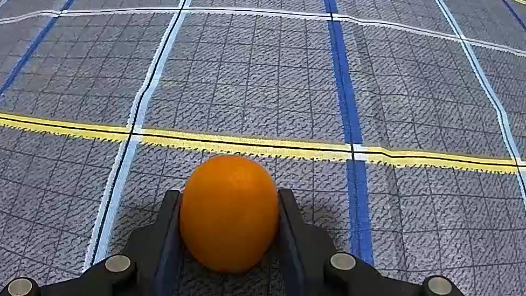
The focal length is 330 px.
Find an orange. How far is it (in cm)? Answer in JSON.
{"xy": [228, 217], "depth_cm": 9.6}
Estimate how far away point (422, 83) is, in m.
0.166
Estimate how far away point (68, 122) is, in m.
0.163
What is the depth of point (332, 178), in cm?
13.4
